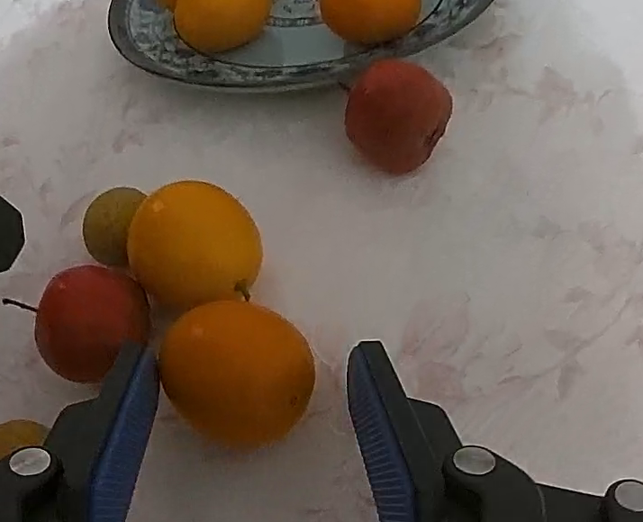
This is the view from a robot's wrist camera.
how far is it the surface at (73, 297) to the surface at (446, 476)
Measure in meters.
Just about 0.097 m.
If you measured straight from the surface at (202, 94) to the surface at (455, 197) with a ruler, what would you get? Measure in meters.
The distance is about 0.104 m.
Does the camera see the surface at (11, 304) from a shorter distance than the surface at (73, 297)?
No.
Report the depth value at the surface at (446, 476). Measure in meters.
I'd estimate 0.079 m.
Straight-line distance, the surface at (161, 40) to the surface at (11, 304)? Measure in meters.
About 0.125 m, straight-line.
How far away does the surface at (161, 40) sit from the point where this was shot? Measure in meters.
Roughly 0.214 m.
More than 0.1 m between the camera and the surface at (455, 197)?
Yes.
